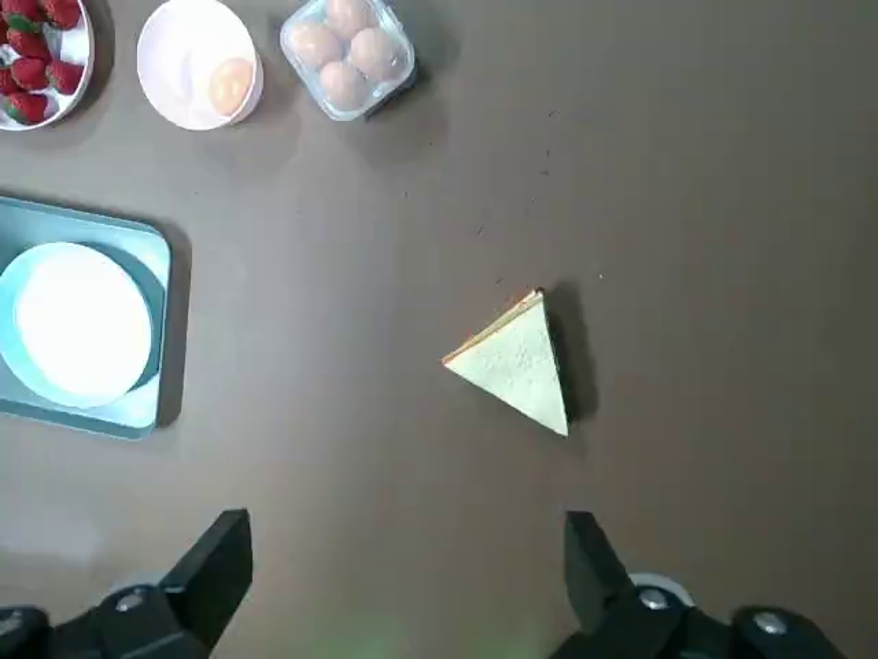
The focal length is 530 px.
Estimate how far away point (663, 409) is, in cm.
56.9
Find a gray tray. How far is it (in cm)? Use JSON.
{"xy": [135, 246], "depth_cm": 57.6}
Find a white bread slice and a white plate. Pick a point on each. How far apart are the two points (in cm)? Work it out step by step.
White bread slice: pixel (508, 360), depth ≈ 52.6 cm
White plate: pixel (190, 35), depth ≈ 50.4 cm
Offset across the image ≈ 43.7 cm
Depth offset = 52.6 − 50.4 = 2.2 cm
Straight-line distance = √(offset across the image² + depth offset²) = √(43.7² + 2.2²) = 43.8 cm
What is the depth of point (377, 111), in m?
0.535
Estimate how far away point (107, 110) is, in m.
0.559
